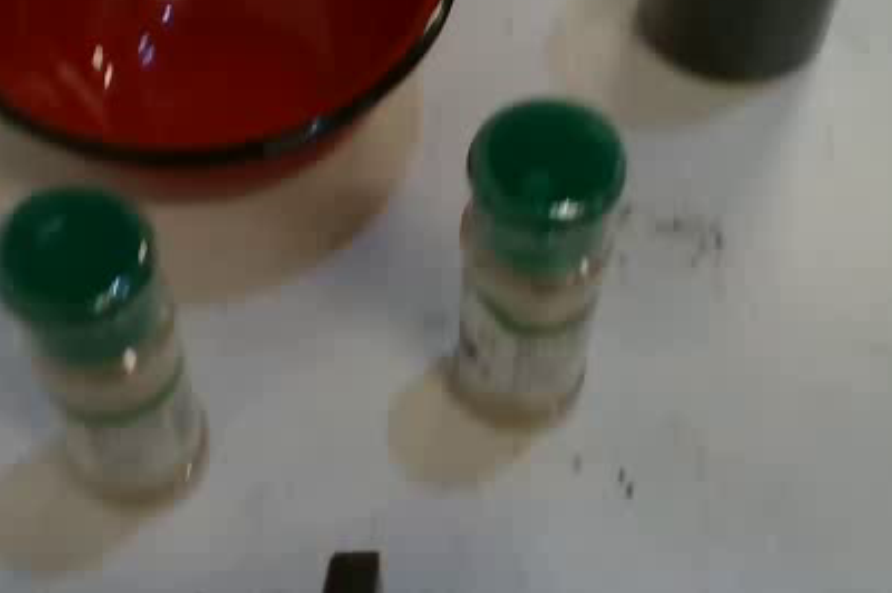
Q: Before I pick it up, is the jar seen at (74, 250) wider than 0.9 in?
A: Yes
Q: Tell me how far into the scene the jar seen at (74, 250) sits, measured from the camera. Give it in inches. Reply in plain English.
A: Somewhere near 11.9 in.
